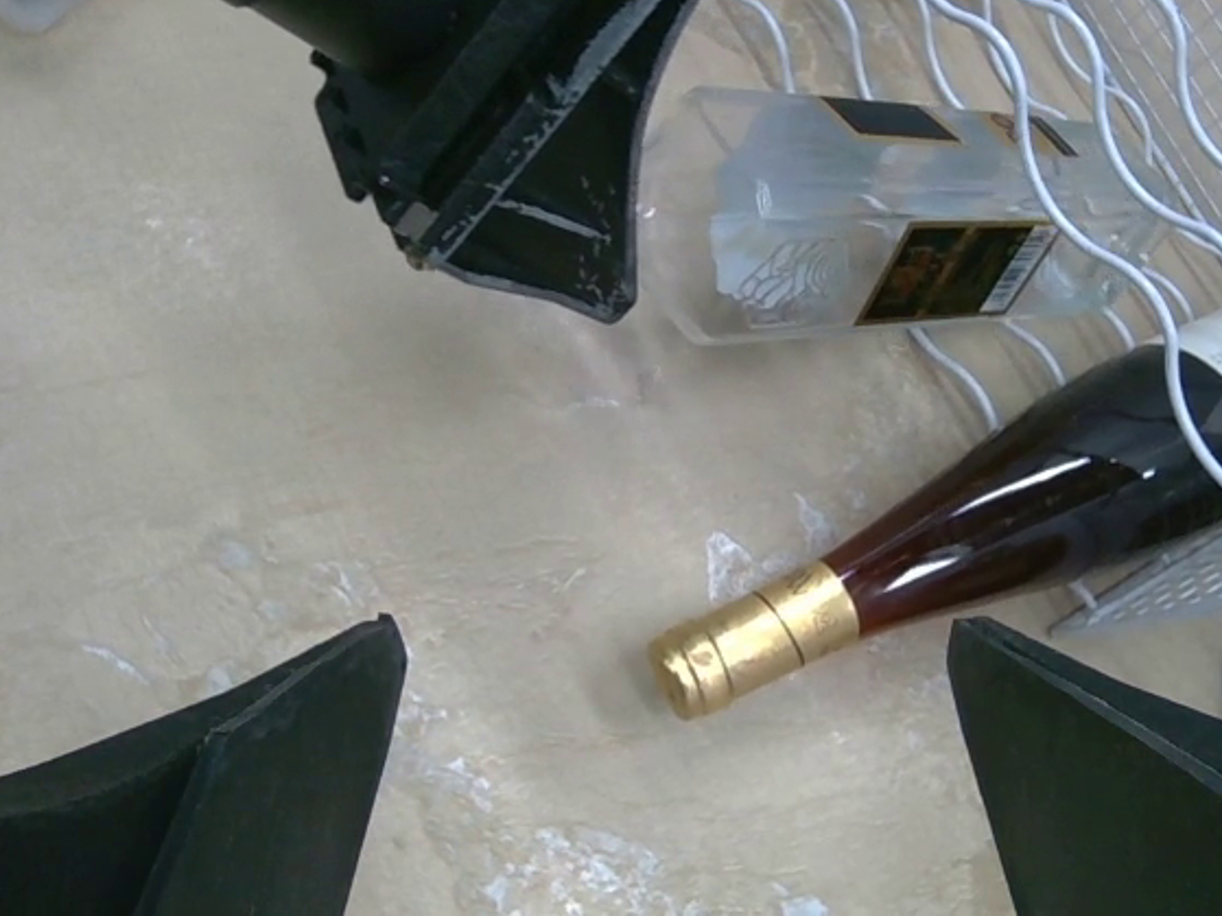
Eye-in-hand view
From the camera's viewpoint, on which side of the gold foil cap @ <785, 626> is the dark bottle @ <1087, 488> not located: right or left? Left.
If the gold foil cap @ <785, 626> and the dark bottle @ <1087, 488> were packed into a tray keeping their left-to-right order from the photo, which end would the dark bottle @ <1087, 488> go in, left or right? Right.
